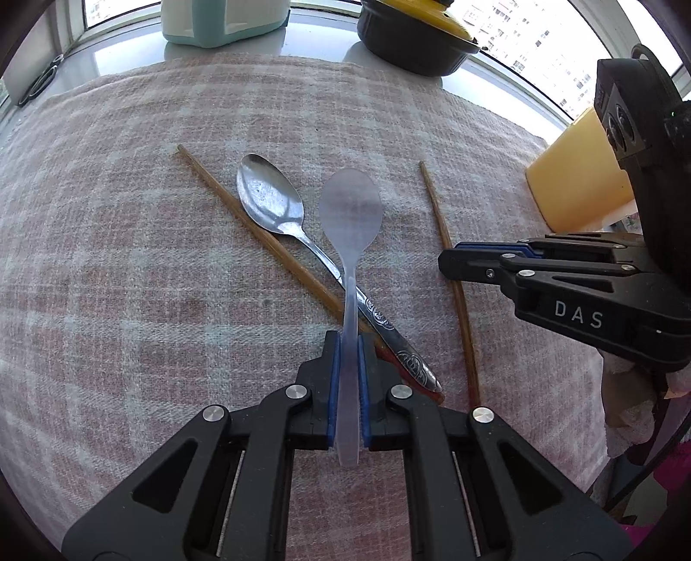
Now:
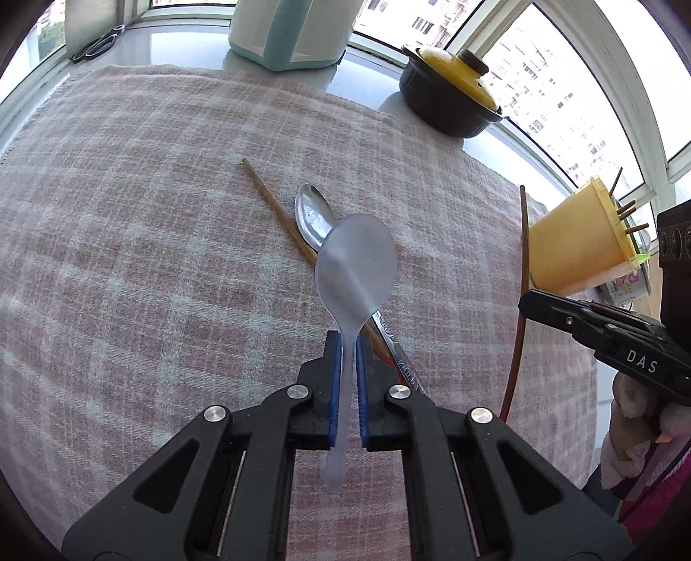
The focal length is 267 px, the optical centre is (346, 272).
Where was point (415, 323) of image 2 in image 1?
[414, 298]
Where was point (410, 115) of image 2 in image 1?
[376, 61]
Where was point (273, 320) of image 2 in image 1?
[232, 329]
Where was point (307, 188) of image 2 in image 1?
[248, 158]
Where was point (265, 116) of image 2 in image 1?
[203, 94]
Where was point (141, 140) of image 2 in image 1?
[78, 161]
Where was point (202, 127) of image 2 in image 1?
[136, 127]
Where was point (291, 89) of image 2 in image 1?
[232, 61]
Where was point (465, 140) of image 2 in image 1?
[443, 79]
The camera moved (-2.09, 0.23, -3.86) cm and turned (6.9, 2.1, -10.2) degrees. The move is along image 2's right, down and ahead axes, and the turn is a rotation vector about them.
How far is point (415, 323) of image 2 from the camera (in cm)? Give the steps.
In image 1: (414, 298)
Lens distortion: small
Corrected for the turn = (414, 298) rotated by (-6.9, -2.1, 10.2) degrees = (396, 342)
Shift in x = 396 − 415 = -19 px
Pixels from centre = 396 − 346 = 50 px
Depth = (focal length × move right − pixels from centre × move ahead) ÷ shift = (267 × (-2.09) − 50 × (-3.86)) ÷ (-19) = (-558.03 − (-193)) ÷ (-19) = -365.03 ÷ (-19) = 19.2 cm
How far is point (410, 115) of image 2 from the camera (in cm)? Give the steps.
In image 1: (376, 61)
Lens distortion: too large to triangulate
Depth ≈ 31.3 cm
